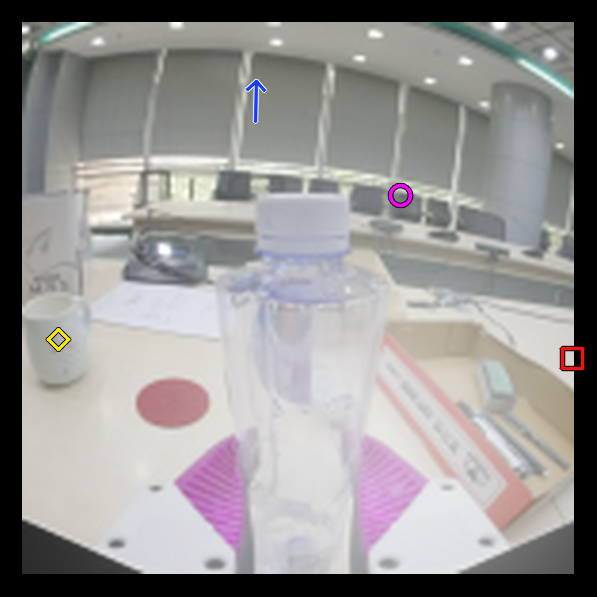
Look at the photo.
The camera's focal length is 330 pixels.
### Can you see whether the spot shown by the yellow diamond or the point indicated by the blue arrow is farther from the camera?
the point indicated by the blue arrow

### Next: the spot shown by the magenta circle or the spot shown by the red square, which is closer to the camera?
the spot shown by the red square

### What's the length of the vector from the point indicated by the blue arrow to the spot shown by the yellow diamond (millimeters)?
5408 mm

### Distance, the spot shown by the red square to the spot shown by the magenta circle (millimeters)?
4905 mm

